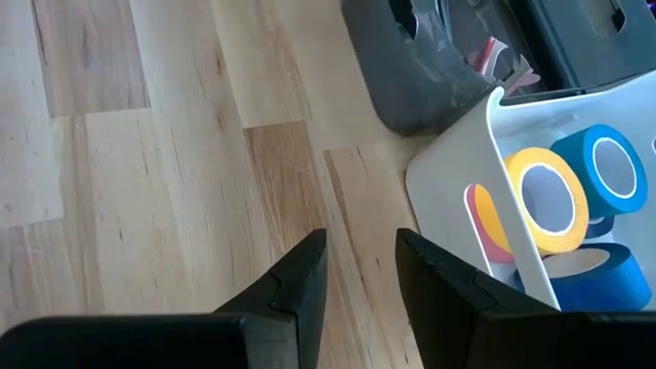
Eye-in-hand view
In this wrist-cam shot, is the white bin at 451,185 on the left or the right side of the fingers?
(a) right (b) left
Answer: (a) right
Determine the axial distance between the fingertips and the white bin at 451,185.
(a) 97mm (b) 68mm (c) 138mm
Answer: (b) 68mm
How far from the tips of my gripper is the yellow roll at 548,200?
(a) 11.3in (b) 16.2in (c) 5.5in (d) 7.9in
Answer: (c) 5.5in
